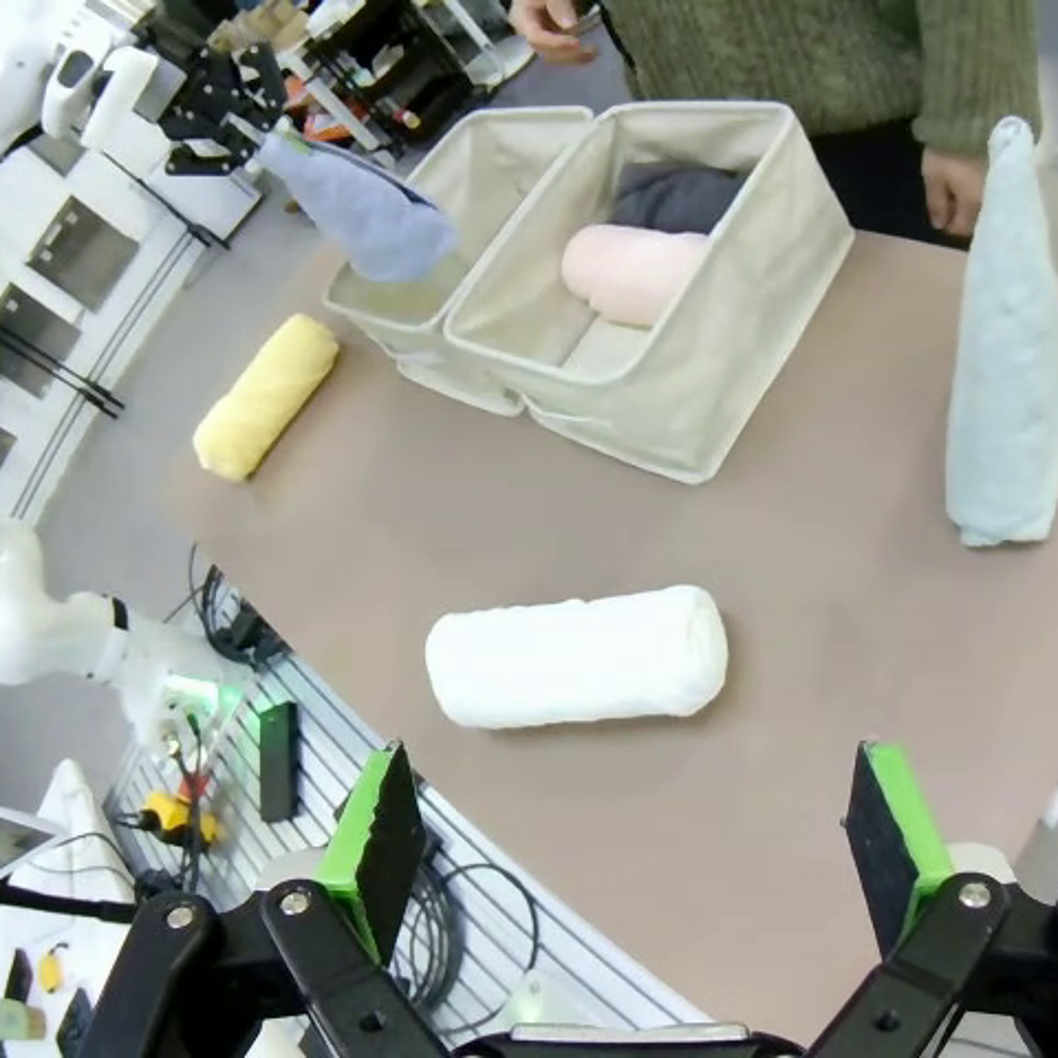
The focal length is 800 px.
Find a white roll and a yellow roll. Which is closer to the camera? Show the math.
White roll: at (627, 655), depth ≈ 51.1 cm
Yellow roll: at (245, 424), depth ≈ 88.5 cm
Depths: 51.1 < 88.5
Answer: white roll
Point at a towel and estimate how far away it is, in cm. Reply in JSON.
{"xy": [1008, 413], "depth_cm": 44.7}
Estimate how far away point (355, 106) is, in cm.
279.8
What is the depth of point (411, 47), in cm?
273.4
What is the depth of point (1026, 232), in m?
0.40
